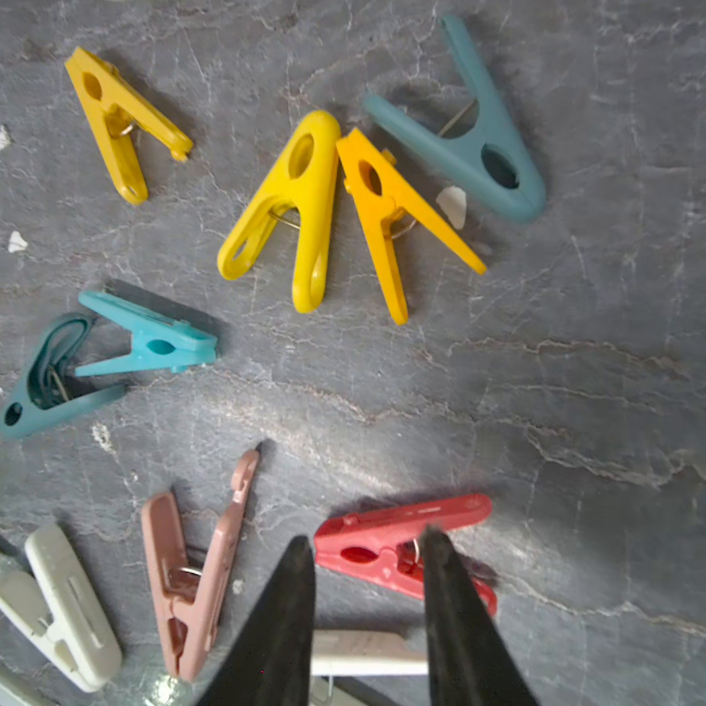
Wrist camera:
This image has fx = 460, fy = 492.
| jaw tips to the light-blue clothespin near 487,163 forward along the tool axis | 67 mm. |
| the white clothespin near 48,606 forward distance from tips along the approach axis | 51 mm. |
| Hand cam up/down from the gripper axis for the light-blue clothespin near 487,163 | Up. |
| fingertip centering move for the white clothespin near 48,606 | 128 mm to the left, 96 mm down. |
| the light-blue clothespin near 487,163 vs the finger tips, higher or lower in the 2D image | Higher. |
